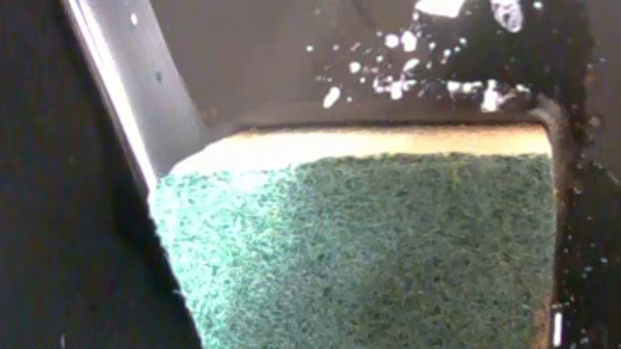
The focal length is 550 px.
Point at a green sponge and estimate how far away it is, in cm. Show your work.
Pixel: (363, 300)
Edges: (194, 322), (548, 322)
Size in the image = 548 - 194 = 354 px
Actual size ≈ 5.4 cm
Depth = focal length * actual size / size in the image = 550 * 5.4 / 354 = 8.4 cm
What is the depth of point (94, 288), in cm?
9.3
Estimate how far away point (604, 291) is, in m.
0.099
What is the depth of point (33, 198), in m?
0.087
